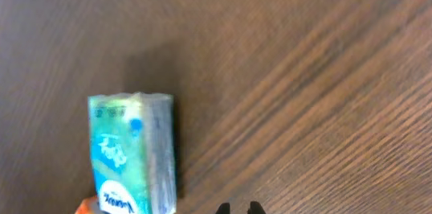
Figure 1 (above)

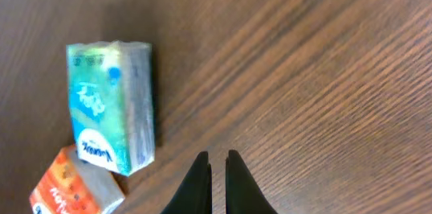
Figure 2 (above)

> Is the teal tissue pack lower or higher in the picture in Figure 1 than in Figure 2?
Lower
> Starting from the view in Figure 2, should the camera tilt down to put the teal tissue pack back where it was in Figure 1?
No
